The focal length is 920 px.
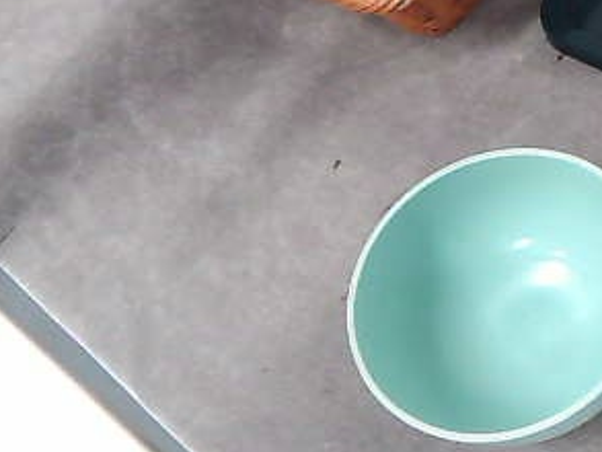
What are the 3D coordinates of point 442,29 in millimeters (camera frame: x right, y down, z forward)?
(72, -100, 477)

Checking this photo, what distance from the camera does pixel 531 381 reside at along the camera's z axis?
14.37 inches

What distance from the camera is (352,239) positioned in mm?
449

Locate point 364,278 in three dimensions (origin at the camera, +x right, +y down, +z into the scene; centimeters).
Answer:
(2.6, 2.1, 37.7)

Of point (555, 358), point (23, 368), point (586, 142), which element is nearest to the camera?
point (555, 358)

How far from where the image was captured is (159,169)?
534 mm

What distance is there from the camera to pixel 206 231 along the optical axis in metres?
0.496

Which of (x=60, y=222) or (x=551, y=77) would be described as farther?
(x=60, y=222)

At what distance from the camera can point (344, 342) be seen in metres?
0.423

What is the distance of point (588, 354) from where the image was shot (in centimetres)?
35.5

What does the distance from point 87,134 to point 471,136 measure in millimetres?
245

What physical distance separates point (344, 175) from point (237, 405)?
0.412ft

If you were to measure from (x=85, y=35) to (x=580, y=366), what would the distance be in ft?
1.322

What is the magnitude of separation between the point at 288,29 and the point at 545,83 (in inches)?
6.48

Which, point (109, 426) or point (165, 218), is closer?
point (109, 426)

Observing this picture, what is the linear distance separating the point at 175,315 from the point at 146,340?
0.062ft

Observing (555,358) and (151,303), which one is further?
(151,303)

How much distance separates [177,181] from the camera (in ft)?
1.715

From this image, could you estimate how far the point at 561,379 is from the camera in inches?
14.05

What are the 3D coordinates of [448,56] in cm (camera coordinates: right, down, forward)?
(7.5, -8.7, 47.5)

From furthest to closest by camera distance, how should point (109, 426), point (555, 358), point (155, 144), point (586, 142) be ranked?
point (155, 144) → point (109, 426) → point (586, 142) → point (555, 358)

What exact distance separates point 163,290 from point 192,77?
13.8 centimetres

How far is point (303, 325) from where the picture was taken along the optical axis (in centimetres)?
43.8
